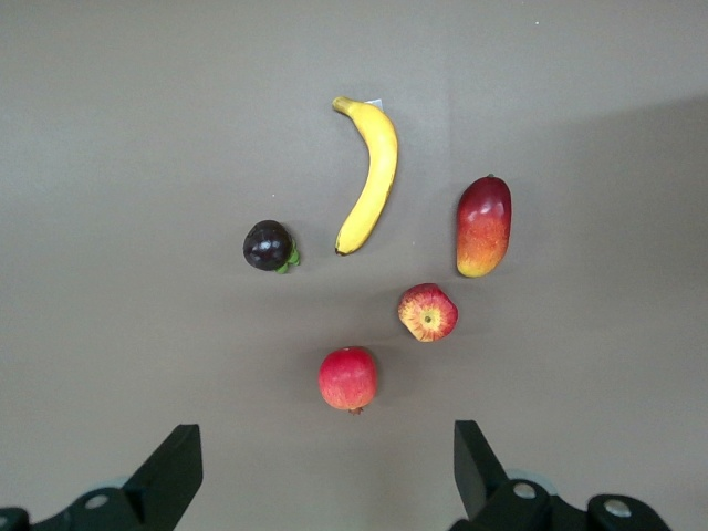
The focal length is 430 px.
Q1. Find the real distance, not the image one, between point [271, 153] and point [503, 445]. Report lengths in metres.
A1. 0.505

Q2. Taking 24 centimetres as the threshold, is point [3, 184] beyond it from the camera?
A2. Yes.

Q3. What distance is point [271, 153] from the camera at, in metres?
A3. 0.542

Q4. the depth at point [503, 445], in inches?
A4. 23.4

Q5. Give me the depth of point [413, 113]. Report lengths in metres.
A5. 0.523

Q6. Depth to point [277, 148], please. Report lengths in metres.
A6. 0.541

